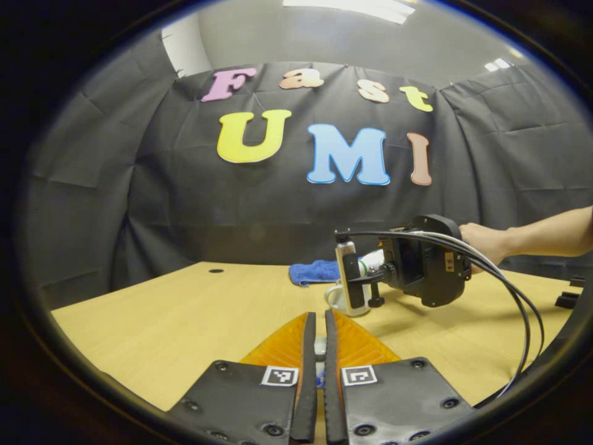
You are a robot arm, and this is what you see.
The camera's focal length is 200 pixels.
What's the camera's distance to the worktop at pixel 180,321, in mm? No need to be exact. Digits only.

288

camera-to-pixel 273,217 minus camera-to-blue cloth at pixel 315,272, in mm? No need to be exact. Digits only.

204

what's the real distance the worktop at pixel 180,321 to pixel 258,83
Measure in mm. No need to be exact. Digits only.

1215

Along the viewing direction, how far away is pixel 274,305, in mm? No need to be exact. Digits only.

414

What's the camera depth reading for pixel 255,232, in mm? No need to be exact. Digits only.

805

